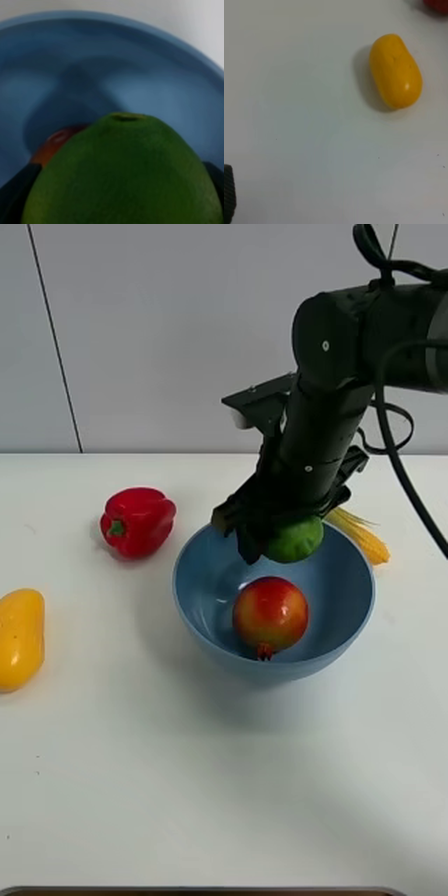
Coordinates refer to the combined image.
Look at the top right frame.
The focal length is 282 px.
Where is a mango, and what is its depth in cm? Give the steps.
Pixel: (395, 71)
Opposite edges: (382, 36), (408, 106)
Span in the image = sqrt((408 - 382)^2 + (106 - 36)^2) = 75 px
Actual span: about 10.3 cm
Depth = focal length * actual span / span in the image = 282 * 10.3 / 75 = 38.7 cm
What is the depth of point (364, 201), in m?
0.333
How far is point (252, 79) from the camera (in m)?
0.412
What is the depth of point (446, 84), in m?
0.421
